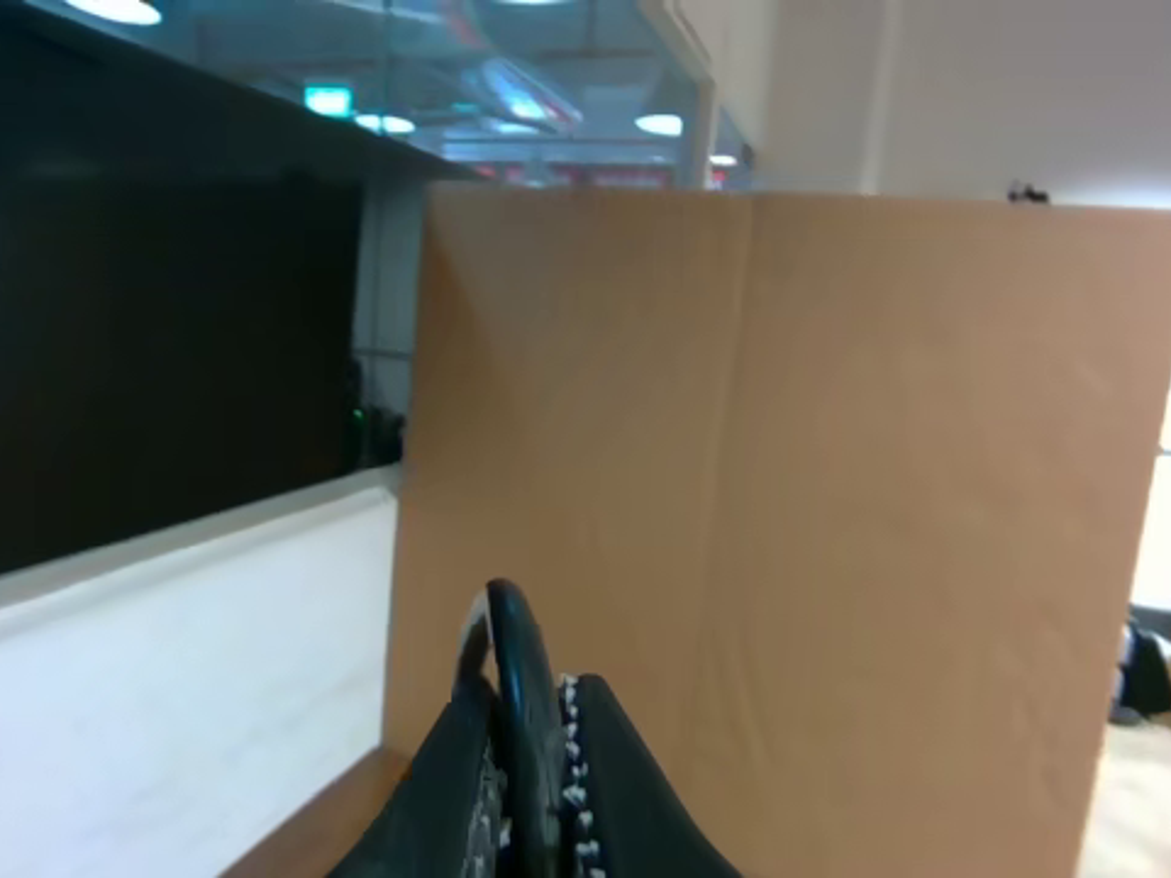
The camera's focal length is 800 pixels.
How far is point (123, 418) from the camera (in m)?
0.73
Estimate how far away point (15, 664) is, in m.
0.60
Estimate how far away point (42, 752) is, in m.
0.63
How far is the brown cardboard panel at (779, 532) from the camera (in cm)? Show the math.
True span ≈ 82.6 cm
Edges: (397, 508), (1135, 555)
Span in pixels = √((1135 − 397)² + (555 − 508)²) = 739 px
Distance = focal length × true span / span in pixels = 800 × 82.6 / 739 = 89.4 cm
